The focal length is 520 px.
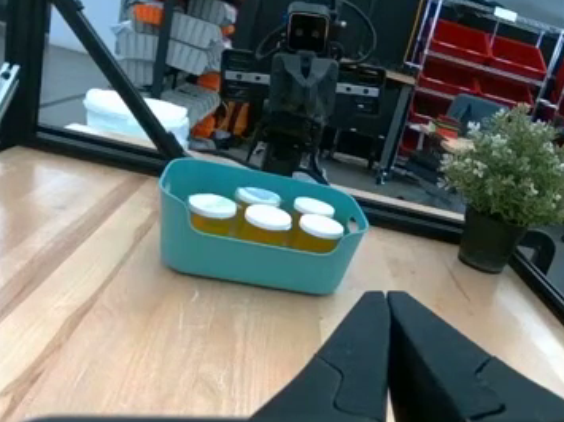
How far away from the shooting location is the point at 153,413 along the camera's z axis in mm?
323

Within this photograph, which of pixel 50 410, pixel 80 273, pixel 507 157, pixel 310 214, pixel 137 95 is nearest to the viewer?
pixel 50 410

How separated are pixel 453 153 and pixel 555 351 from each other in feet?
0.93

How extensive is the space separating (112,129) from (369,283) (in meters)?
1.95

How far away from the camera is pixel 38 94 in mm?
731

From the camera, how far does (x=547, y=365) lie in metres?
0.48

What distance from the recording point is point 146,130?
0.73m

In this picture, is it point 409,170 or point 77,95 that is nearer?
point 409,170

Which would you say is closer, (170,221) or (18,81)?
(170,221)

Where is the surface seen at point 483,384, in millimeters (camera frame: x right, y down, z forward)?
(26, 22, 63)

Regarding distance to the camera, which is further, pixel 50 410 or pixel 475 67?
pixel 475 67

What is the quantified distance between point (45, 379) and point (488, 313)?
0.44 meters

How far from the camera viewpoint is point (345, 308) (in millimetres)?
502

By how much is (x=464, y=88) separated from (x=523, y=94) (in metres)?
0.58

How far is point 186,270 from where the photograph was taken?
19.24 inches

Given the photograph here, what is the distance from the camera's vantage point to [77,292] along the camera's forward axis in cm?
43.1

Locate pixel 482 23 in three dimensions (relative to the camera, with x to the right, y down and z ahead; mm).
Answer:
(1645, -1544, 4102)

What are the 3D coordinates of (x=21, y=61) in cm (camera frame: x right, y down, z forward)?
(-33.3, -19.3, 70.1)

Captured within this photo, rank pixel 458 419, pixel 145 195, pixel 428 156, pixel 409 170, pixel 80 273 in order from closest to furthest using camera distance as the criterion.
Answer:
pixel 458 419 → pixel 80 273 → pixel 145 195 → pixel 428 156 → pixel 409 170

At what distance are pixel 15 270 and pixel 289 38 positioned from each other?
1.176 feet

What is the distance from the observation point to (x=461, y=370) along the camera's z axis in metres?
0.07

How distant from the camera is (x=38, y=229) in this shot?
0.52 m

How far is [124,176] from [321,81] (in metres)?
0.32
